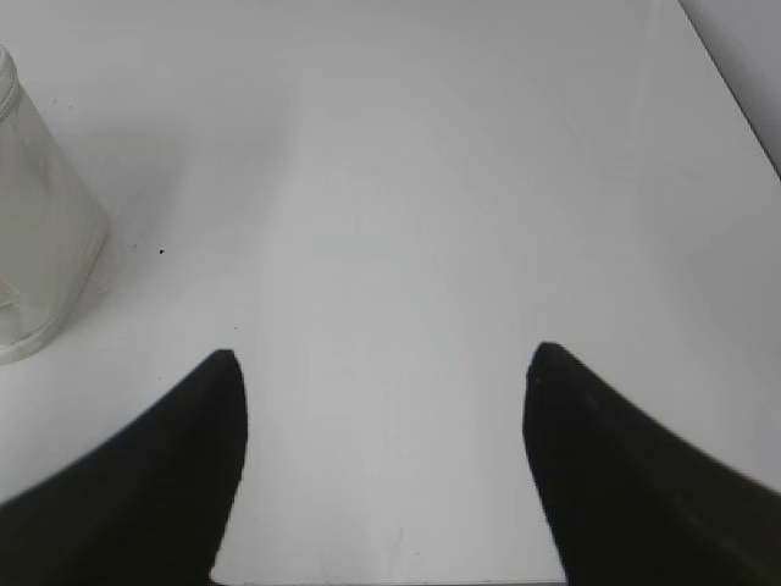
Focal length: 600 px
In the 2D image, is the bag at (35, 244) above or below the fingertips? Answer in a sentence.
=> In the 2D image, the bag at (35, 244) is above the fingertips.
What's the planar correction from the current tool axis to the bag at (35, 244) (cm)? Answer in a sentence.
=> To line the gripper up with the bag at (35, 244) in its own frame, it should move 19.6 cm to the left and 5.6 cm down.
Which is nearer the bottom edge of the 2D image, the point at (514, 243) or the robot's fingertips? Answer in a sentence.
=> The robot's fingertips are nearer the bottom of the 2D image than the point at (514, 243).
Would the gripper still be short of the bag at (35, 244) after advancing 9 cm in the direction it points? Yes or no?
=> Yes.
